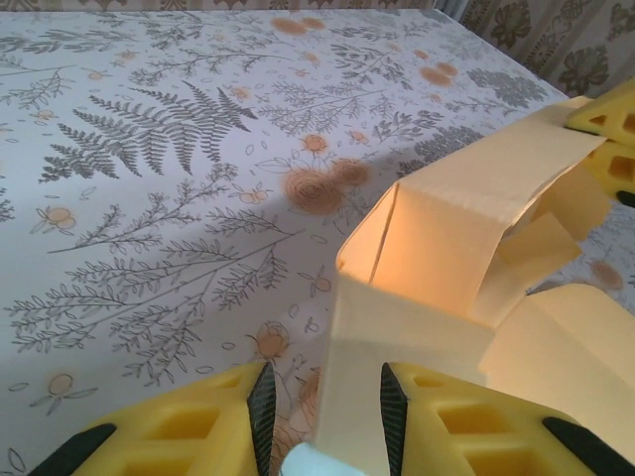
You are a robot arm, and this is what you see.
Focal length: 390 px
The difference in camera distance, the spot at (309, 19) minus the spot at (377, 370), is 0.356 m.
The distance from the spot at (309, 19) to the paper box at (436, 238) is 0.441 m.
Relative to the camera, the spot at (492, 191) sits at a depth of 0.121 m.
From where the picture was taken, the spot at (248, 126) is about 0.302 m away.
